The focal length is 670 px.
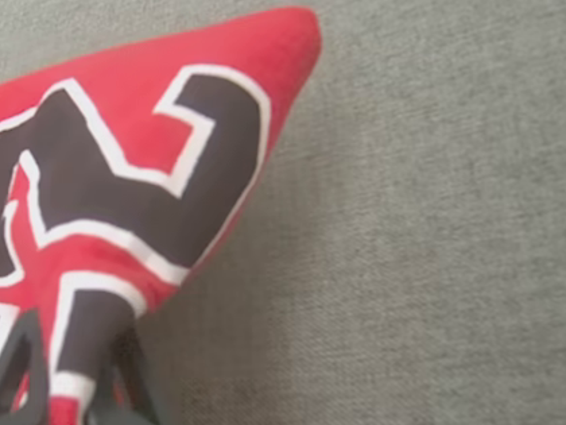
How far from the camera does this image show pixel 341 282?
0.500ft

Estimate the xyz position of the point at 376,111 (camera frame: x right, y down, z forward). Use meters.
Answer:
(0.021, -0.024, 0.176)

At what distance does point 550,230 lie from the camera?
0.145m

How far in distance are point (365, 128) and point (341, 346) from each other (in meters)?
0.056

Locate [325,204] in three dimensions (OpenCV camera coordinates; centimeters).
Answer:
(0.9, -0.2, 16.5)

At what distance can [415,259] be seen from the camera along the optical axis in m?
0.150

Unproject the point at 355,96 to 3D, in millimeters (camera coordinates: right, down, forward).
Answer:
(16, -28, 182)

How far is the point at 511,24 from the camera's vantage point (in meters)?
0.178

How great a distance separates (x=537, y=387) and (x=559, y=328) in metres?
0.012

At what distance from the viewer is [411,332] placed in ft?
0.464

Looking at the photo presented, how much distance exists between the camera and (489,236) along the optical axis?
148 millimetres

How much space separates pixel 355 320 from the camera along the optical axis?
0.146 meters

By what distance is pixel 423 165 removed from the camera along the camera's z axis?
0.163 meters

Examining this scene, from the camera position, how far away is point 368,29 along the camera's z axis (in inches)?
7.62
